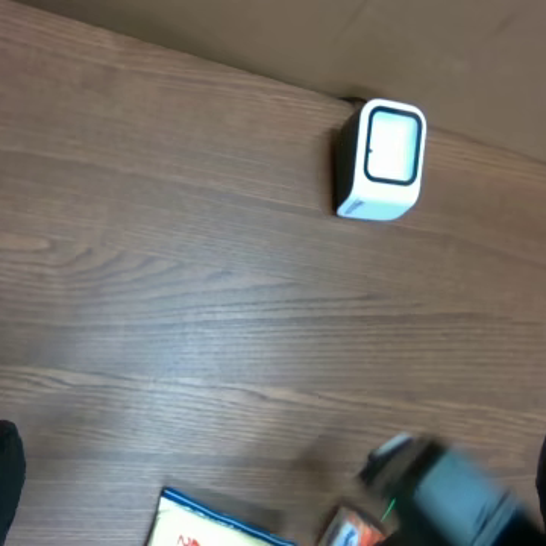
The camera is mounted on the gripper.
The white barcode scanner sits 55.5 centimeters from the camera.
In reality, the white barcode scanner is 10.3 centimeters wide.
